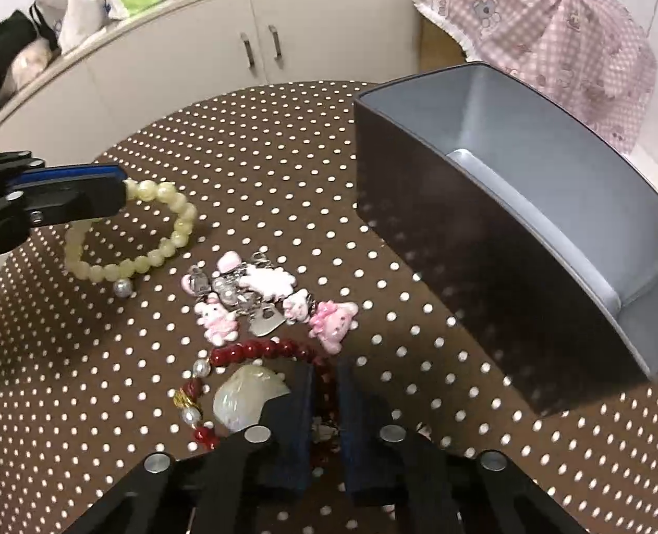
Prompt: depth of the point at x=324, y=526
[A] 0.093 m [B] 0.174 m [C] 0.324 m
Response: A

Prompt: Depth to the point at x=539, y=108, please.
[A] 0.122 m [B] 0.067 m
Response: A

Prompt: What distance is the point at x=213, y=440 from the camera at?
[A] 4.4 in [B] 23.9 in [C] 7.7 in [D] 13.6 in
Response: A

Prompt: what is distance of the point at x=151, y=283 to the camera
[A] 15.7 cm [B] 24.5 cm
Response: A

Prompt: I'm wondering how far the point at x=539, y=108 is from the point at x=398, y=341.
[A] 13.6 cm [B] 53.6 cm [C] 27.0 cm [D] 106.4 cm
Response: A

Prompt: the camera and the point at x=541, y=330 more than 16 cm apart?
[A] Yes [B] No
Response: B

